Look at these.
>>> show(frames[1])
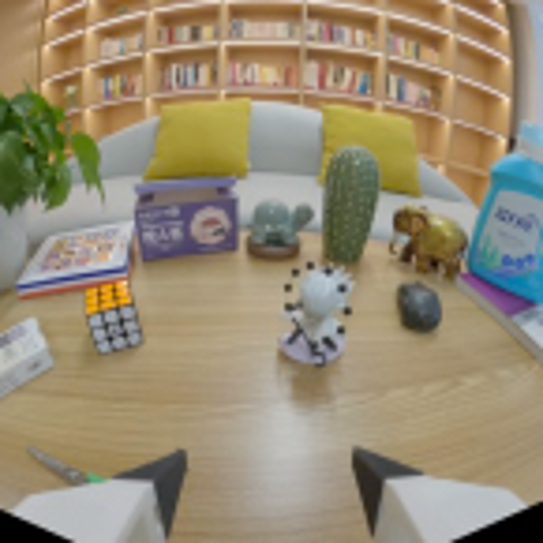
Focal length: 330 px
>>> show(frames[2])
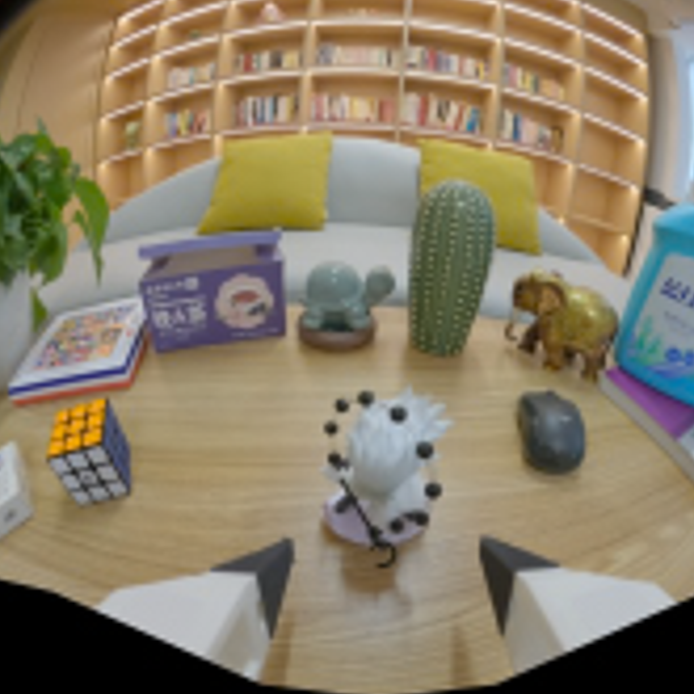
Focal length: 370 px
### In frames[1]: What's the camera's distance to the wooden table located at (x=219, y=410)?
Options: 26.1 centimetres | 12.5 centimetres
26.1 centimetres

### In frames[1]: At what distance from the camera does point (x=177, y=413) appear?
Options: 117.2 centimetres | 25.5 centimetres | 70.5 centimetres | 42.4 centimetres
25.5 centimetres

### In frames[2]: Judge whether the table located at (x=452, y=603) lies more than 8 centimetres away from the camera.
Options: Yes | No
Yes

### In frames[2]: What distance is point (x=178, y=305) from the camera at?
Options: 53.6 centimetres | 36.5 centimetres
36.5 centimetres

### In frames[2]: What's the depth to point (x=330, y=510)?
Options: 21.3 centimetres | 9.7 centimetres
21.3 centimetres

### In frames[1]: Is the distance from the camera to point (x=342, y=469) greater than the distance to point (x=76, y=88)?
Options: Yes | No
No

